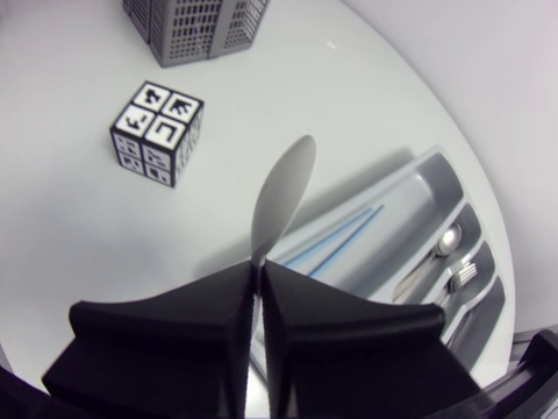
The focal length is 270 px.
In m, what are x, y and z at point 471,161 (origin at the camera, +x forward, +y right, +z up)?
(0.492, 0.453, 0.105)

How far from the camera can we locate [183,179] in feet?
0.780

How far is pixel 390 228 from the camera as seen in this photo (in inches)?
12.22

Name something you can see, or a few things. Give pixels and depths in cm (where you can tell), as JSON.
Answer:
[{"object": "white spoon", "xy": [285, 184]}, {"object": "blue stick", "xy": [337, 247], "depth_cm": 27.1}, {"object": "tray", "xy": [417, 192], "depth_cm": 35.7}]

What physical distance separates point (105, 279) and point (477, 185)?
0.659 meters

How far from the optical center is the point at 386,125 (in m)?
0.391

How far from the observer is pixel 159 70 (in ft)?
0.890

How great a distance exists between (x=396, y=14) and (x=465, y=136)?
0.366m

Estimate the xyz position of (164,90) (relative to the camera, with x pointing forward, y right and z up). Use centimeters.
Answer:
(19.5, -9.7, 10.2)

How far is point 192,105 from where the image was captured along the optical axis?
199 millimetres

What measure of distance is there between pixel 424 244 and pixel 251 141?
22.0 cm

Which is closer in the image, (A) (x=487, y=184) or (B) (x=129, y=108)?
(B) (x=129, y=108)

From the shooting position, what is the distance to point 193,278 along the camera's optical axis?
0.212m

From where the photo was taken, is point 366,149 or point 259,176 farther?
point 366,149

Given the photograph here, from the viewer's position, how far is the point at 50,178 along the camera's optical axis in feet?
0.604

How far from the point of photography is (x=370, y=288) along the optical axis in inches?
9.24

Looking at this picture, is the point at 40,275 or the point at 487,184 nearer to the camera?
the point at 40,275

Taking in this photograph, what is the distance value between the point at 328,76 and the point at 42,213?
427 mm
